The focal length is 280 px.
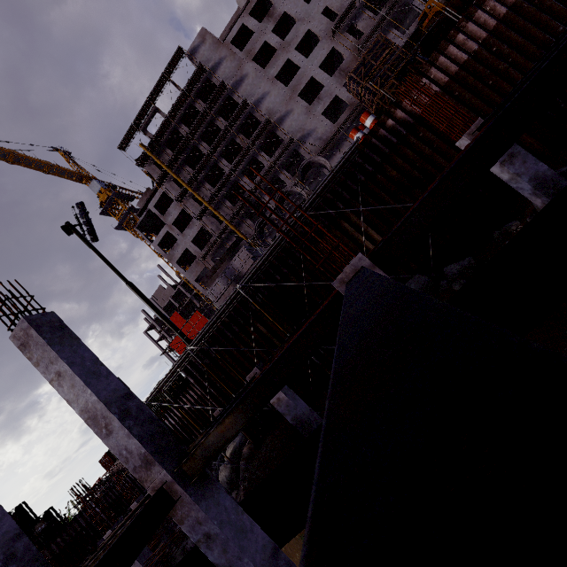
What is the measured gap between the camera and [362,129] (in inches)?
551

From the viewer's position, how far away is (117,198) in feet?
188

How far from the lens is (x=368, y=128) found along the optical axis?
13.9m

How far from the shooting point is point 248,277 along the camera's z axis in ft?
41.4

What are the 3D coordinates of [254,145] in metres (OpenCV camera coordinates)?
(-3.83, -18.31, 37.69)

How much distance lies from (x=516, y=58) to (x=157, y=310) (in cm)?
2032

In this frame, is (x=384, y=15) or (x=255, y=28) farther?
(x=255, y=28)

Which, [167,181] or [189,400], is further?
[167,181]

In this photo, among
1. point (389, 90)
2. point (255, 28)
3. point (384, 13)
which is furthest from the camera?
point (255, 28)

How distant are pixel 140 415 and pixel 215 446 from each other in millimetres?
1670

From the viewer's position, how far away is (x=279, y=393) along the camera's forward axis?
9.73m

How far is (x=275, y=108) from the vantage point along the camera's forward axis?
3691 centimetres

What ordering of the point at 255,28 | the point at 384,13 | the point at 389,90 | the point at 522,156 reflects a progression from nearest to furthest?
the point at 522,156 < the point at 389,90 < the point at 384,13 < the point at 255,28

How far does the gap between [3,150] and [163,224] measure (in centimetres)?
2501

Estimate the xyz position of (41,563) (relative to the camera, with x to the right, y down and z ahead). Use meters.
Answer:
(-5.66, 6.53, 6.62)

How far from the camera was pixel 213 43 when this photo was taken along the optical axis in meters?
38.1

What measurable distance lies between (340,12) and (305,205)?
122 ft

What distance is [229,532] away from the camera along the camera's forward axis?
16.1ft

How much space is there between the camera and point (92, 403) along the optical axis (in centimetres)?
526

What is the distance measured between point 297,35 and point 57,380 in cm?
4513

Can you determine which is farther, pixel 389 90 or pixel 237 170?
pixel 237 170

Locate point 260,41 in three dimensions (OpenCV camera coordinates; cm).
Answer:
(-292, -3136, 3669)

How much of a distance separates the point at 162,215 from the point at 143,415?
41.3 meters
